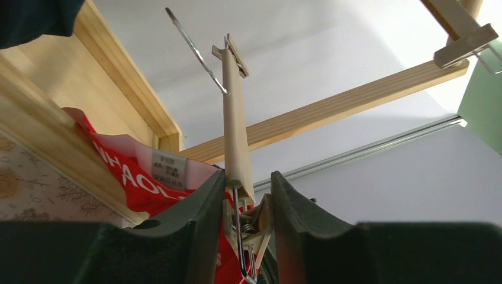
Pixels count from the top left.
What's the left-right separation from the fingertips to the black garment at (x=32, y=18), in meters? left by 0.176 meters
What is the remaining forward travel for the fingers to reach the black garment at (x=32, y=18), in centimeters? approximately 12.9 centimeters
